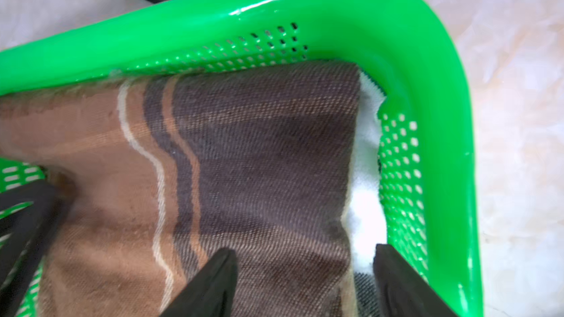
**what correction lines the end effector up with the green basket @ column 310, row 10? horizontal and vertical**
right by 0.4 cm / up by 9.0 cm

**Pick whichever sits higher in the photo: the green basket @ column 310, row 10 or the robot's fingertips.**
the green basket @ column 310, row 10

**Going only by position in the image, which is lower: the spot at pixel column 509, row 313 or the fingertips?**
the spot at pixel column 509, row 313

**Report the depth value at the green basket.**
10.8 cm

